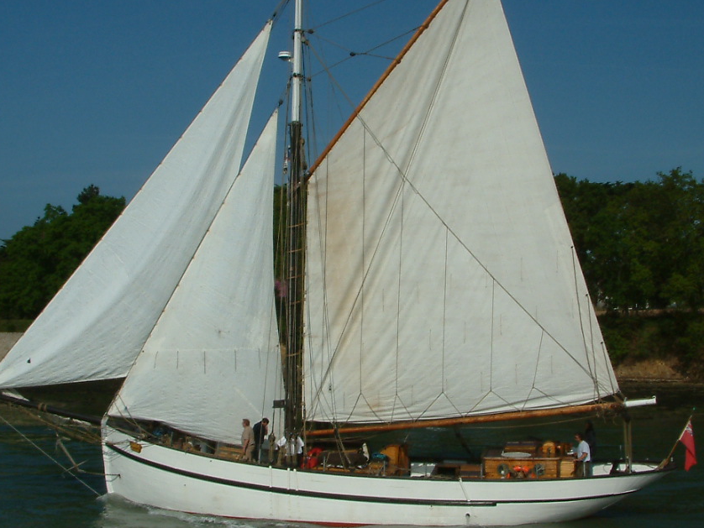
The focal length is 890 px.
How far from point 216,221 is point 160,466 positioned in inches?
236

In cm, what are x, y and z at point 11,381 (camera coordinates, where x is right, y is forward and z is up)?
(-766, 2035, -265)

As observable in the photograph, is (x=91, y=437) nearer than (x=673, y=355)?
Yes

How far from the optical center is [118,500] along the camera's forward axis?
23014 mm

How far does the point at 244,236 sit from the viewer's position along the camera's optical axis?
2155 centimetres

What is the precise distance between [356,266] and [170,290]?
4.49 meters

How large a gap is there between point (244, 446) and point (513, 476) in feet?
20.7

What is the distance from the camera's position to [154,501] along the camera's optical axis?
21839 millimetres

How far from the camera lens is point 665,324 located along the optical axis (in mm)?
63452

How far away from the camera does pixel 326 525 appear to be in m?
20.2

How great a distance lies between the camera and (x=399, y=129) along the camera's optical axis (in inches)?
839

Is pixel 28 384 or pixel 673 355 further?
pixel 673 355

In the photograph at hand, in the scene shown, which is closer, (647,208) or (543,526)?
(543,526)

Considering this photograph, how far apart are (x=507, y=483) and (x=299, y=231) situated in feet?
25.8

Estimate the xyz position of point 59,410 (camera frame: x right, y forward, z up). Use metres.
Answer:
(-7.20, 22.19, -3.61)

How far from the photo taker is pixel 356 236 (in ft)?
71.2

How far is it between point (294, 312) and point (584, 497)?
8206mm

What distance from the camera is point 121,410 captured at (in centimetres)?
2122

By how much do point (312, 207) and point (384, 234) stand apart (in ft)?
6.16

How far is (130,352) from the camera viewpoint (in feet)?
69.7

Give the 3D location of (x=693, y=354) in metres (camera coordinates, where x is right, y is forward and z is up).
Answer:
(23.01, 58.79, -6.10)
